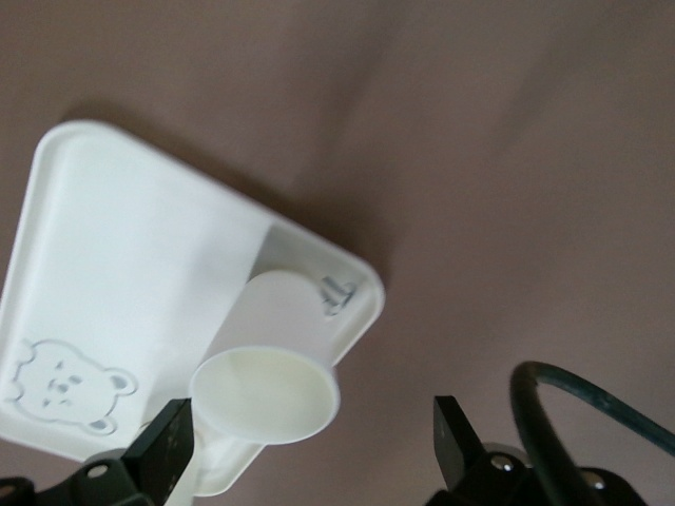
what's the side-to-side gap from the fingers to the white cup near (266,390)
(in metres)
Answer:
Left by 0.028m
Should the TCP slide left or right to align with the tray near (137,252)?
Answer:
Left
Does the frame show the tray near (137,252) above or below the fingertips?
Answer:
Above
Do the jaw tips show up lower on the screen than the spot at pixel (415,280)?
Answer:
Yes
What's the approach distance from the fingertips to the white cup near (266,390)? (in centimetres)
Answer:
About 5.4cm
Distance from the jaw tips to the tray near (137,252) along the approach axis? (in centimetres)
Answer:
About 10.4cm
